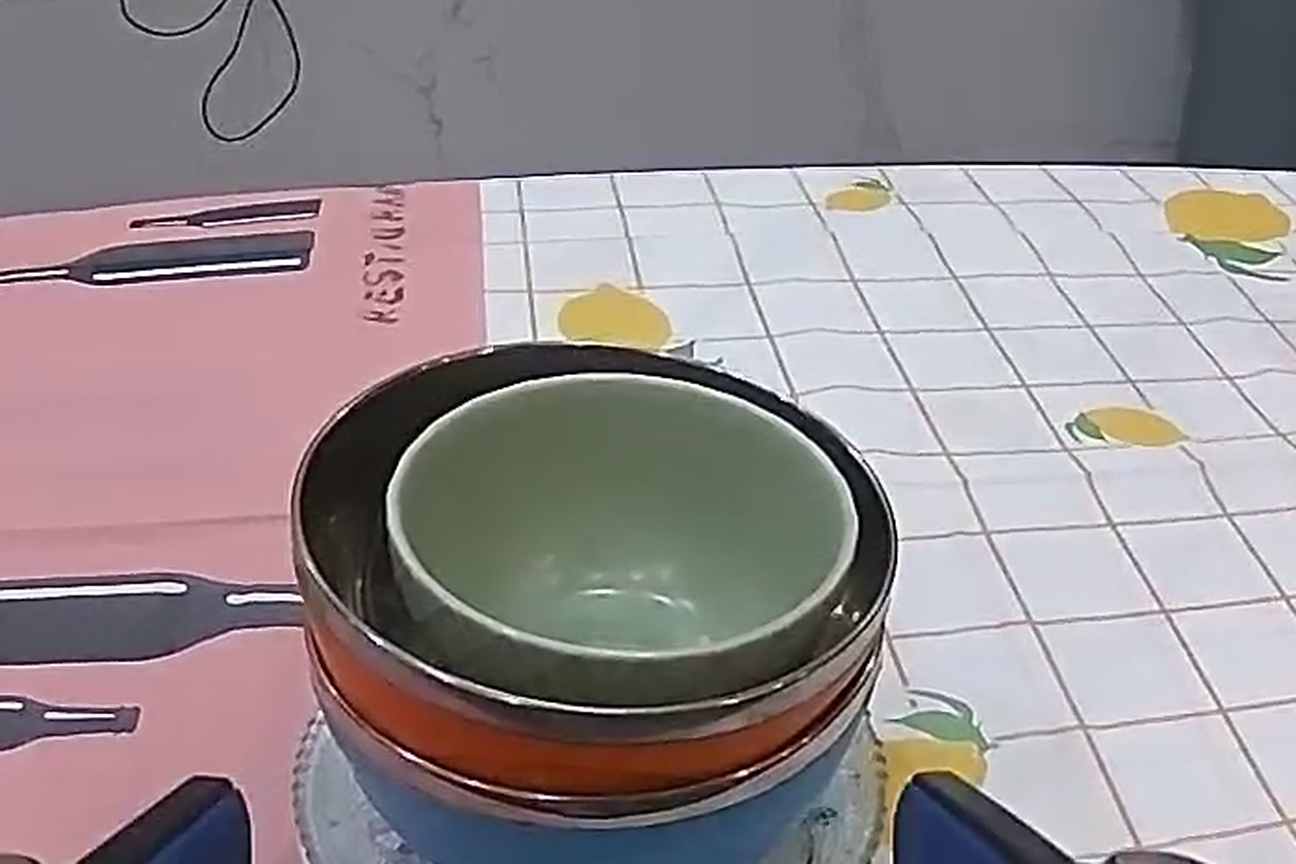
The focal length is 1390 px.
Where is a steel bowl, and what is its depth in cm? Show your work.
Position in the image: (329, 531)
Edges: (293, 551), (891, 588)
Span in pixels = √((891 - 293)² + (588 - 551)²) = 599 px
Physical span ≈ 12.2 cm
Distance from the camera = focal length × physical span / span in pixels = 1390 × 12.2 / 599 = 28.3 cm
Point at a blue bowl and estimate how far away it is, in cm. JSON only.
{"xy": [584, 851], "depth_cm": 26.6}
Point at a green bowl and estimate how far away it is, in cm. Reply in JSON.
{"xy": [616, 555], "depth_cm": 31.7}
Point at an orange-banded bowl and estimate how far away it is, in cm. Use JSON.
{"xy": [566, 746], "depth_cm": 25.1}
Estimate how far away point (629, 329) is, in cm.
60.1
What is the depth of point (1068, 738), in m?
0.392
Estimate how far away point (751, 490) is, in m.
0.309
